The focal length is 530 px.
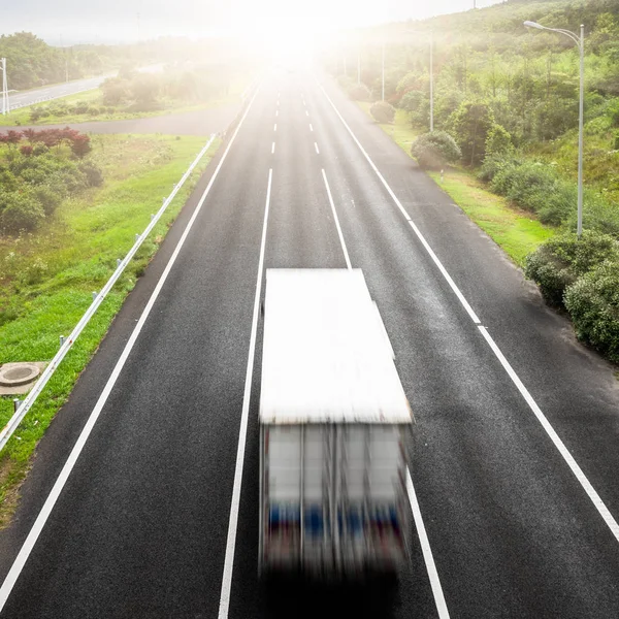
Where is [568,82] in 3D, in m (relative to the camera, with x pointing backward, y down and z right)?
(-38.22, -16.43, 18.74)

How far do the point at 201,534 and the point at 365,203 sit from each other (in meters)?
21.0

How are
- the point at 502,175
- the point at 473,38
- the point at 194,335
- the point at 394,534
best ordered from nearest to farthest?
the point at 394,534 → the point at 194,335 → the point at 502,175 → the point at 473,38

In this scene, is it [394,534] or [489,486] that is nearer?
[394,534]

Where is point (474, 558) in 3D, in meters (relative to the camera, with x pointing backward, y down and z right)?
(-9.24, 4.35, 2.87)

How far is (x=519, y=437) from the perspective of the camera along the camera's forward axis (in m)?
12.1

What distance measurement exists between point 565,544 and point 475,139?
2984 cm

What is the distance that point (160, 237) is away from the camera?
22.9m

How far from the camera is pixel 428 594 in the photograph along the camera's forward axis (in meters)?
8.62

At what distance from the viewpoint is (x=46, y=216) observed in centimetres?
2633

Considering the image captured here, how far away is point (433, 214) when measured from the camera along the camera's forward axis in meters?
26.2

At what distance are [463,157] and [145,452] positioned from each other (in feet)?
101

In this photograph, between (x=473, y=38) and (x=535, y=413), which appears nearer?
(x=535, y=413)

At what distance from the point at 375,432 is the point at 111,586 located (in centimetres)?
508

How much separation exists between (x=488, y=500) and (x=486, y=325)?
7.33 metres

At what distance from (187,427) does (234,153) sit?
1116 inches

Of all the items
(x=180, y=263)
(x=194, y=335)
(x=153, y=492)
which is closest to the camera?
(x=153, y=492)

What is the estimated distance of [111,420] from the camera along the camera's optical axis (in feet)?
40.9

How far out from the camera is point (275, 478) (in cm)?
801

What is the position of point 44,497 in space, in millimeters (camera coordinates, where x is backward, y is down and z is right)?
(-10320, 3672, -5161)

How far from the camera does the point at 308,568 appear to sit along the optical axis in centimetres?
819

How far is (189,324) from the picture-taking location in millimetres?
16422

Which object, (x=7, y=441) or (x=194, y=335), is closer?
(x=7, y=441)
